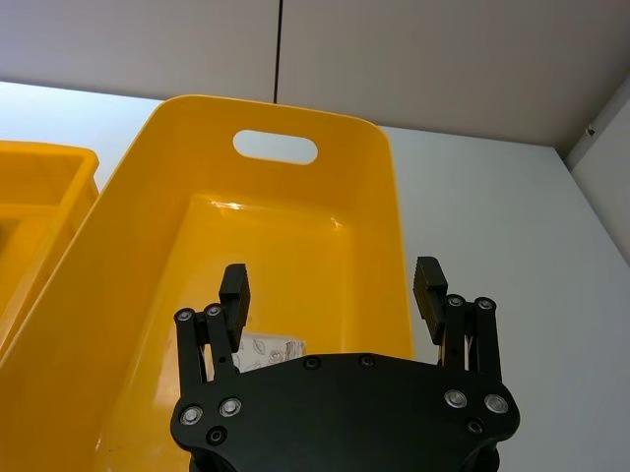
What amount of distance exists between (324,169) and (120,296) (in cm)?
20.7

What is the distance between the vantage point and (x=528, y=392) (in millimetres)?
317

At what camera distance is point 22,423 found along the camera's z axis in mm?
192

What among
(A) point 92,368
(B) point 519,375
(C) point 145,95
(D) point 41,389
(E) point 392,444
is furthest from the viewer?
(C) point 145,95

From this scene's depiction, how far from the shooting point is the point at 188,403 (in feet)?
0.37

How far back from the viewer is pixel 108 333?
266mm

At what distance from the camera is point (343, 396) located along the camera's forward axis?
0.11 m

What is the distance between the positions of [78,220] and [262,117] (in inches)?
6.90

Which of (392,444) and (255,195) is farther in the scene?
(255,195)

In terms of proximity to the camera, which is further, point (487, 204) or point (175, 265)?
point (487, 204)

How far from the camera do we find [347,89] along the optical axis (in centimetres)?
50.0

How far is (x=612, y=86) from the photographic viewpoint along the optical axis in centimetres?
46.6

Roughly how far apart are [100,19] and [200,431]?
51.4cm

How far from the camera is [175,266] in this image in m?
0.35

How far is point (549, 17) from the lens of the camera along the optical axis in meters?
0.41

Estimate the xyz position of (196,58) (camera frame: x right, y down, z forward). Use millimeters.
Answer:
(-151, -221, 480)

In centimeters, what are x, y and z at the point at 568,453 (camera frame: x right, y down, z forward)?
(19.0, 16.6, 29.0)

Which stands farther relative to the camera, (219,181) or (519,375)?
(219,181)

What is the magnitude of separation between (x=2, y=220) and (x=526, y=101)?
598 mm

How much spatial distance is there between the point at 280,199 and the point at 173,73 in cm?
24.3

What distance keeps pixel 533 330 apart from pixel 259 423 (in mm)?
333

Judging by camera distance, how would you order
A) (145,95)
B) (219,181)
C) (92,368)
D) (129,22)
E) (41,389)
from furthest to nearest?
(145,95)
(129,22)
(219,181)
(92,368)
(41,389)

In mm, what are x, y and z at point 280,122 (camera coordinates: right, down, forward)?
(-32, -97, 333)
